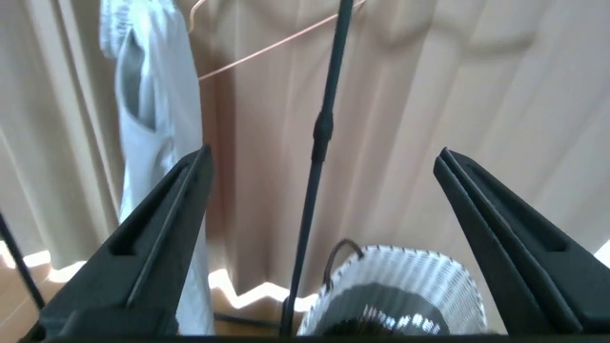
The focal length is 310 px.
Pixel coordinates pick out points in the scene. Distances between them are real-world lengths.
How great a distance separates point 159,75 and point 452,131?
0.577m

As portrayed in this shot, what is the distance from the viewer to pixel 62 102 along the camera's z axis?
2.098 ft

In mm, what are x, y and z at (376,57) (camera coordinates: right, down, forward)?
(137, -221, 588)

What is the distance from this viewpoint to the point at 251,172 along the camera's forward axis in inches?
31.20

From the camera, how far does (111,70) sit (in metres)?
0.653

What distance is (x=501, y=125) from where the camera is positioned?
2.132 ft

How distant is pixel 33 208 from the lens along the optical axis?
34.70 inches

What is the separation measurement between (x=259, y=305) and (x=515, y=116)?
96.3 cm

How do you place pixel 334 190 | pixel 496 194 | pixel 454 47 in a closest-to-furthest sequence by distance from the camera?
1. pixel 496 194
2. pixel 454 47
3. pixel 334 190

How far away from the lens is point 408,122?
2.132 ft

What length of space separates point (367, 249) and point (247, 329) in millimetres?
545

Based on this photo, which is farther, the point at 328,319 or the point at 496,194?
the point at 328,319

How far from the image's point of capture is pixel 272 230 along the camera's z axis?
3.106ft

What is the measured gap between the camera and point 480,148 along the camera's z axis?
68.3cm

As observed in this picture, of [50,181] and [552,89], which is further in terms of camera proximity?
[50,181]

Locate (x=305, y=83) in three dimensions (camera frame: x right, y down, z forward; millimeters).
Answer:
(3, -184, 633)

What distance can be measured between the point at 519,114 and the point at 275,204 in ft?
1.994

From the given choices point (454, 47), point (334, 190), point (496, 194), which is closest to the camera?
point (496, 194)

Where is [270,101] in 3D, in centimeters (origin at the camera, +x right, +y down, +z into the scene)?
(-7.4, -15.5, 66.8)

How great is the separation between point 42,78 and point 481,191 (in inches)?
31.78

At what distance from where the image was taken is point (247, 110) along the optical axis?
69.1 cm

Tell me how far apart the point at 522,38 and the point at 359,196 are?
461 mm
